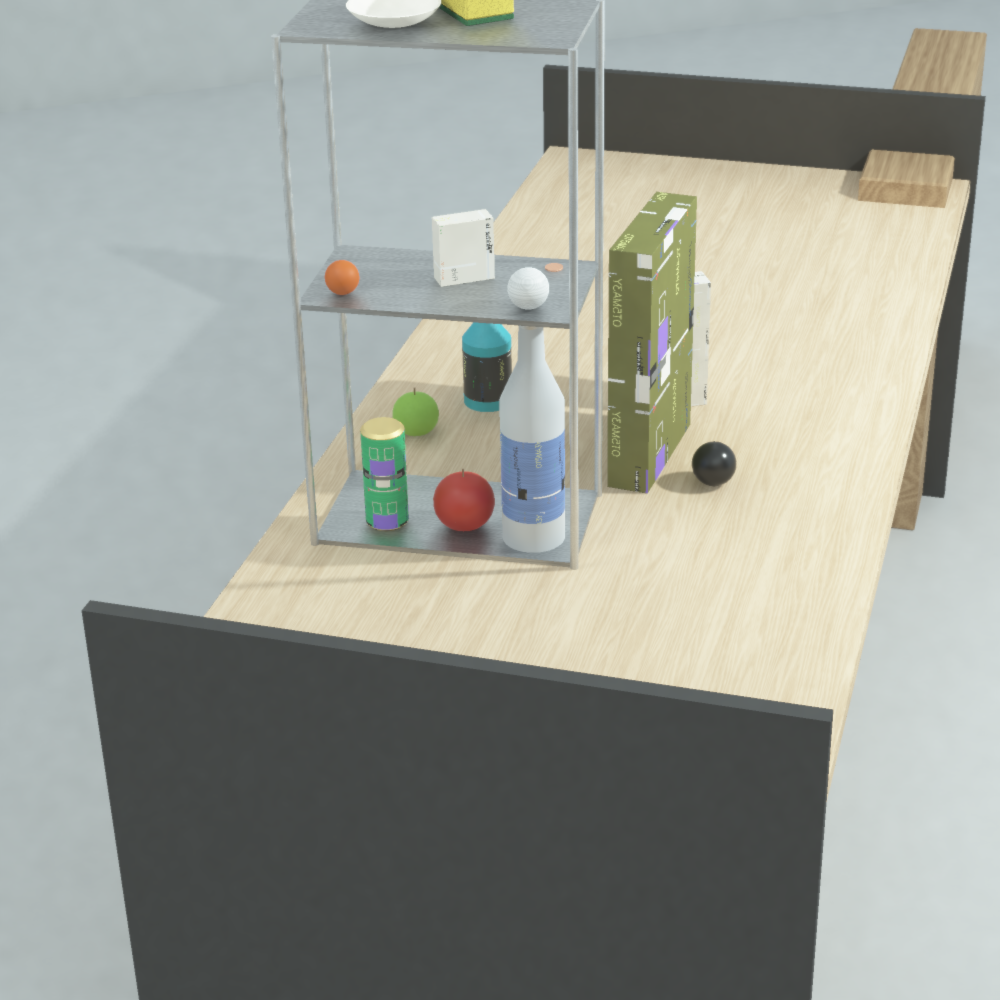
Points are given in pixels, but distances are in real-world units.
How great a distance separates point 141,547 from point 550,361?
109.6 cm

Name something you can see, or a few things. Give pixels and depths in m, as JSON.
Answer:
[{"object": "bowl", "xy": [392, 11], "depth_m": 2.231}, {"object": "box", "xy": [463, 247], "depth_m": 2.353}]

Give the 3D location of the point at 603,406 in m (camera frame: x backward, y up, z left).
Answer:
(-2.792, 0.127, -0.141)

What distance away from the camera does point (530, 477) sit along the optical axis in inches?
94.67

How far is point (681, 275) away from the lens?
2.566 m

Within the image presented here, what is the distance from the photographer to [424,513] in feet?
8.339

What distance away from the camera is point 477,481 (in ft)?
8.122

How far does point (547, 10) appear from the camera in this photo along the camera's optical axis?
2.236 meters

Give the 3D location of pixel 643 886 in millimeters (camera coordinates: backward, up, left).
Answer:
(-2052, -387, -144)

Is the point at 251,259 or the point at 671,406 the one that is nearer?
the point at 671,406

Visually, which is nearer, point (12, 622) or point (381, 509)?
point (381, 509)

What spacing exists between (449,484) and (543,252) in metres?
0.871

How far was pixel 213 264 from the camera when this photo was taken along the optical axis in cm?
478.1

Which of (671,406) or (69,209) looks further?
(69,209)

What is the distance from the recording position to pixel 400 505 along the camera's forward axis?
2492 millimetres

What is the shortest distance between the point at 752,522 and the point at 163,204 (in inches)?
115.47

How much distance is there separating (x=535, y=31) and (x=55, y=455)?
2077 mm

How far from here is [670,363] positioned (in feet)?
8.485
